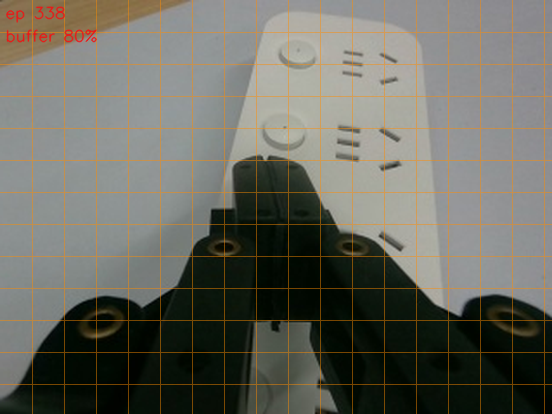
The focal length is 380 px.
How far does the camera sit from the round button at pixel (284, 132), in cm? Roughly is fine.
approx. 13 centimetres
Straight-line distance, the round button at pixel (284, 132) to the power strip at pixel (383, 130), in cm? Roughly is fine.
approx. 4 centimetres
